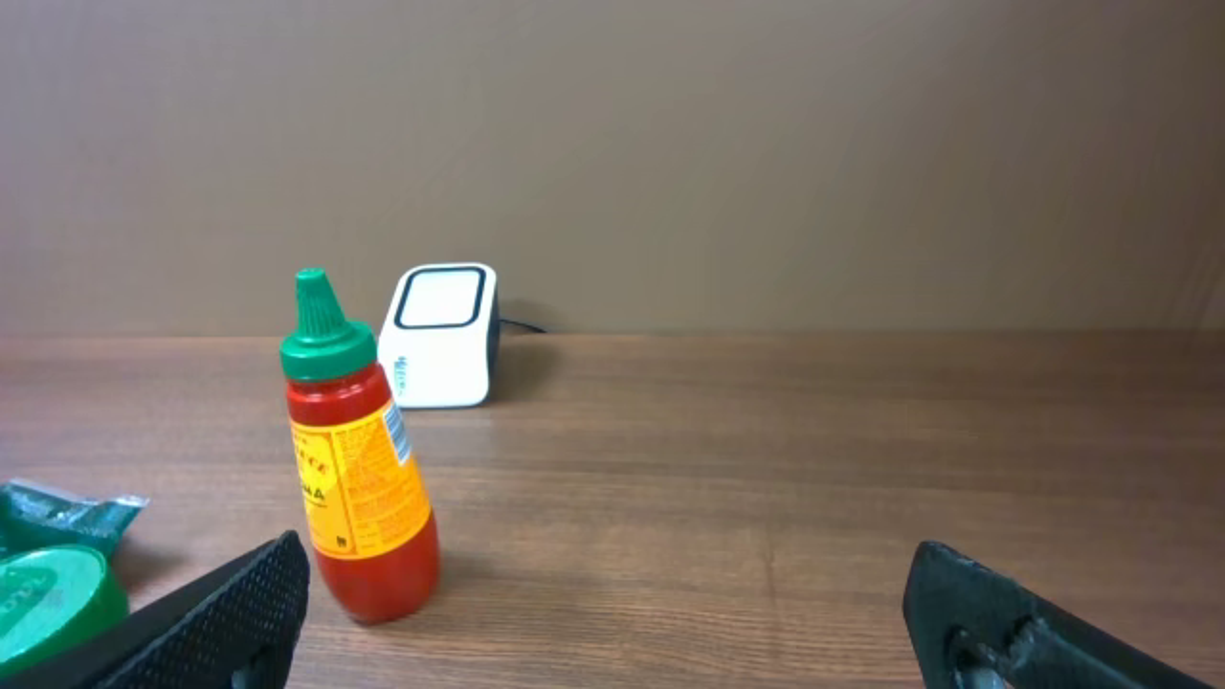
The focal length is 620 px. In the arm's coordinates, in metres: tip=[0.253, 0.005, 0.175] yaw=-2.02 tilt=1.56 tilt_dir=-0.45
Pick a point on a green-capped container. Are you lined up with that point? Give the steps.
Green-capped container: pixel (62, 592)
Going straight down, the gripper lands: below the image
Gap right in the image ≈ -0.215 m
Gap up in the image ≈ 0.102 m
Image right, in the arm's axes = (cos(yaw), sin(yaw)) = (cos(-2.02), sin(-2.02)) = (-0.434, -0.901)
Image up, in the arm's axes = (-sin(yaw), cos(yaw)) = (0.901, -0.434)
Move = gap right × image right + gap up × image up = -0.215 × (-0.434, -0.901) + 0.102 × (0.901, -0.434) = (0.185, 0.149) m
Goal = tip + move = (0.253, 0.005) + (0.185, 0.149) = (0.438, 0.154) m
Distance to move = √(0.185² + 0.149²) = 0.238 m
Lined up (within 0.02 m)? 0.238 ≥ 0.02, so no
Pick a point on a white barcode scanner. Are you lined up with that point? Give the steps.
White barcode scanner: pixel (441, 326)
Going straight down, the gripper lands: below the image
Gap right in the image ≈ -0.146 m
Gap up in the image ≈ 0.399 m
Image right, in the arm's axes = (cos(yaw), sin(yaw)) = (cos(-2.02), sin(-2.02)) = (-0.434, -0.901)
Image up, in the arm's axes = (-sin(yaw), cos(yaw)) = (0.901, -0.434)
Move = gap right × image right + gap up × image up = -0.146 × (-0.434, -0.901) + 0.399 × (0.901, -0.434) = (0.423, -0.042) m
Goal = tip + move = (0.253, 0.005) + (0.423, -0.042) = (0.676, -0.037) m
Distance to move = √(0.423² + (-0.042)²) = 0.425 m
Lined up (within 0.02 m)? 0.425 ≥ 0.02, so no
